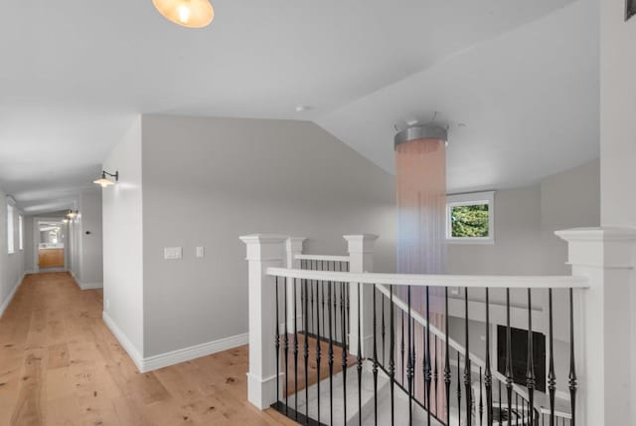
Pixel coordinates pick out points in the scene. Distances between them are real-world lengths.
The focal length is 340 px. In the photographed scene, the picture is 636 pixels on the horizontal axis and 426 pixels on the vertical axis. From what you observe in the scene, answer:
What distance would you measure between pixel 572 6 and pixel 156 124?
3.45 m

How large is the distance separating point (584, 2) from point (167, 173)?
3554 mm

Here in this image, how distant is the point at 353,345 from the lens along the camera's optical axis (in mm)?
3408

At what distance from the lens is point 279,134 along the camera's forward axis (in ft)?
13.7

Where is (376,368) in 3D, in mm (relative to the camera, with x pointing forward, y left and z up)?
(1912, -331, -886)

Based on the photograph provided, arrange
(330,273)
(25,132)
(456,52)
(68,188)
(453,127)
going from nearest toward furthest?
1. (330,273)
2. (456,52)
3. (25,132)
4. (453,127)
5. (68,188)

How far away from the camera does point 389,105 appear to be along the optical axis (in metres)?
3.80

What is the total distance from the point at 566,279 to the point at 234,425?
2.11m

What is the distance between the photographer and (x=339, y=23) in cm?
206

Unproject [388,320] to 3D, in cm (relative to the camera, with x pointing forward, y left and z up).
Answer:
(541, -113, -174)

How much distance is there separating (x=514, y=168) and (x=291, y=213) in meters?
3.53

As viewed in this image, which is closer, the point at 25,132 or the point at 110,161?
the point at 25,132

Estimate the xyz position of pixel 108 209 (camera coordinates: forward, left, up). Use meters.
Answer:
(4.64, 2.89, 0.05)

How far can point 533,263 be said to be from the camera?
6.00 meters

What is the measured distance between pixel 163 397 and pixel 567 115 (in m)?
4.68

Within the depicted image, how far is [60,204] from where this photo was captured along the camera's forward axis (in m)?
9.59

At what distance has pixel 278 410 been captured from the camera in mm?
2330

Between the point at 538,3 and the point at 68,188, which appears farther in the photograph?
the point at 68,188

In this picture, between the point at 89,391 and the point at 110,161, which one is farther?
the point at 110,161

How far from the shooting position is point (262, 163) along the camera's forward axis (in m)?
4.00

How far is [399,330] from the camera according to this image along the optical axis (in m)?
4.30

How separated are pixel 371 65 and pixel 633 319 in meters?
2.27

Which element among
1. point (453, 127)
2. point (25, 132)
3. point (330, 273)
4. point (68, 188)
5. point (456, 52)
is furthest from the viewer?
point (68, 188)
